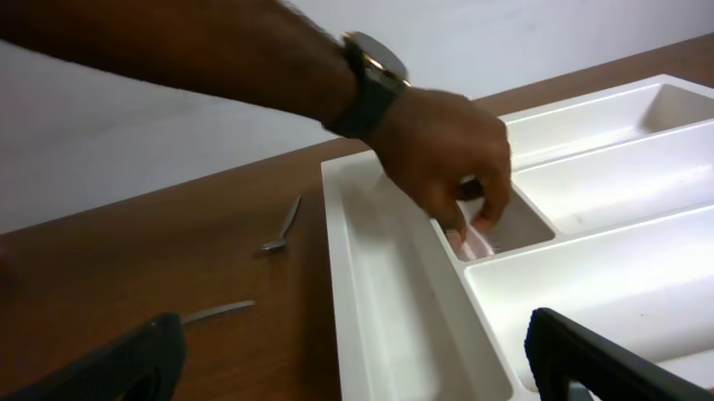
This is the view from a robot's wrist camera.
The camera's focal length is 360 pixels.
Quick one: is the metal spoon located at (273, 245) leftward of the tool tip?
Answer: Yes.
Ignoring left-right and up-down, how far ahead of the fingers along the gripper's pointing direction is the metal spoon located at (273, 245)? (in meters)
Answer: 0.28
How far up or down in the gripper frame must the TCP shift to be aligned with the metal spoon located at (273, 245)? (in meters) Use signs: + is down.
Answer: 0.15
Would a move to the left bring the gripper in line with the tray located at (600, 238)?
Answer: No.
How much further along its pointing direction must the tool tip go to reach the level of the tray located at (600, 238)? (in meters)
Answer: 0.15
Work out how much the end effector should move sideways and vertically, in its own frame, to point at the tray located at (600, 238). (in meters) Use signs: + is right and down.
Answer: [0.18, 0.07]
